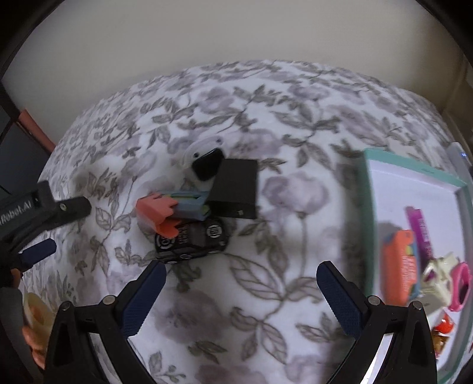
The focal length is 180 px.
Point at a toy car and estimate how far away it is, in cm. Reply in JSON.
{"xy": [192, 240], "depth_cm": 14.4}
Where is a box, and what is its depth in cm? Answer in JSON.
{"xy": [234, 188], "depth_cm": 15.3}
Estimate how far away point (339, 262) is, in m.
0.139
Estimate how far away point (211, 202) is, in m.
0.152
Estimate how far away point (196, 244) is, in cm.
14.5
